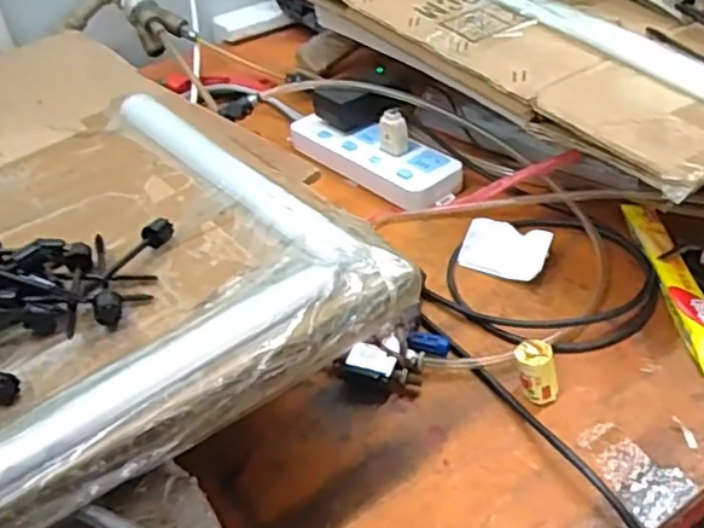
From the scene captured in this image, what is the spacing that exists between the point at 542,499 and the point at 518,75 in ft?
1.144

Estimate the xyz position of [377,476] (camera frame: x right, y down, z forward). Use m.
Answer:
(0.018, 0.138, 0.468)

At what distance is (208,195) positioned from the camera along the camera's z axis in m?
0.496

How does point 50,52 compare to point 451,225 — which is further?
point 50,52

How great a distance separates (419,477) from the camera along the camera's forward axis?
0.464m

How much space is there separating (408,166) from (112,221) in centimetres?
31.8

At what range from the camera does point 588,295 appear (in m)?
0.567

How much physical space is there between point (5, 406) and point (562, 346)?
37.0 cm

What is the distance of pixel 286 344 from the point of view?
37.5 cm

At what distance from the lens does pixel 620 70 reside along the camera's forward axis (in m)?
0.585

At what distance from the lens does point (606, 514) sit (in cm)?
42.2

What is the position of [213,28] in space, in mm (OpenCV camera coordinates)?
(-206, -355, 1081)

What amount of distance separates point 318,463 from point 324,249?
15.1 cm

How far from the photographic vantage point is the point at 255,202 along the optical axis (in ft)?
1.534

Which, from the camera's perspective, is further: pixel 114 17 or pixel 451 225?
pixel 114 17

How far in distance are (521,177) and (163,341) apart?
414 mm

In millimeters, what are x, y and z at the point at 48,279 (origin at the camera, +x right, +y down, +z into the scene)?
(-177, 9, 430)

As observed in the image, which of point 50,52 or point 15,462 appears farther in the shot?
point 50,52

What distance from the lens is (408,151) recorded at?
0.723 meters

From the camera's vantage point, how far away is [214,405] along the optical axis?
1.179ft

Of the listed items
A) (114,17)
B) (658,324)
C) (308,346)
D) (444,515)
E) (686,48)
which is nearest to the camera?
(308,346)

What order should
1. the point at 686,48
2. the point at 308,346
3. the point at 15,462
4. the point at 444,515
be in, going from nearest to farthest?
the point at 15,462 → the point at 308,346 → the point at 444,515 → the point at 686,48

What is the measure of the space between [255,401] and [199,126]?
29.0 centimetres
